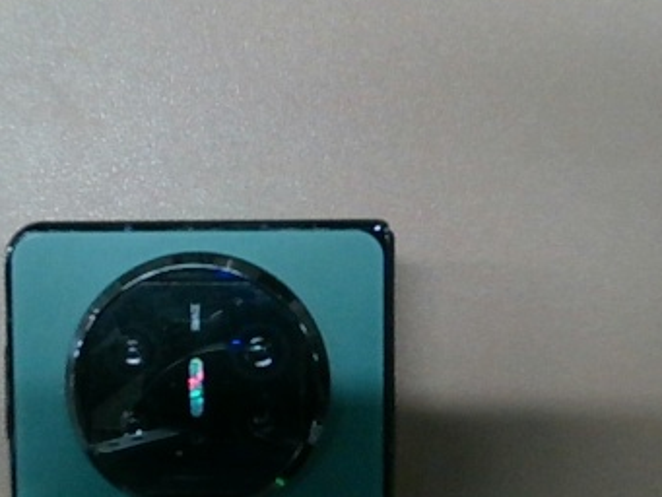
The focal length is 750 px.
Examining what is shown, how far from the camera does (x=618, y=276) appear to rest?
17.8cm

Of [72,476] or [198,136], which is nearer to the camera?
[72,476]

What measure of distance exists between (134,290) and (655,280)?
0.386ft

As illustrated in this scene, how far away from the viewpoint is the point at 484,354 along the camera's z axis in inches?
6.79

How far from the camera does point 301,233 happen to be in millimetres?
142

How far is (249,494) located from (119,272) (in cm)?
4.7

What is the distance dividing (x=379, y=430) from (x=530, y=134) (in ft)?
0.25

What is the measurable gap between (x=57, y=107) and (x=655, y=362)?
0.15m

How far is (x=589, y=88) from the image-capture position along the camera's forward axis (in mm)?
179

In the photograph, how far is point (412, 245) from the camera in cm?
17.2

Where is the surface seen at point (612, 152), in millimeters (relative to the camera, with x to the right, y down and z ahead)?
(64, -22, 179)

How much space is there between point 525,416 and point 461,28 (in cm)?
8.9

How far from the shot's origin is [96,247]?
0.451 feet

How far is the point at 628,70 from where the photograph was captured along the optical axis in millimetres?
180

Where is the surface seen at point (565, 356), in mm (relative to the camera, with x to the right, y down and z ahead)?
(52, 24, 175)

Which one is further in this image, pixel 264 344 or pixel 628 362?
pixel 628 362

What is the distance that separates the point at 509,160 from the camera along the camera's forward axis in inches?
6.91

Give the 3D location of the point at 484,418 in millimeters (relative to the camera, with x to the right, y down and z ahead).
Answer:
(34, 38, 172)

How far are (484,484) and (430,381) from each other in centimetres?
2.6

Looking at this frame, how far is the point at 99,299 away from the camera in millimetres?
134

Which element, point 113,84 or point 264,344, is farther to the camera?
point 113,84
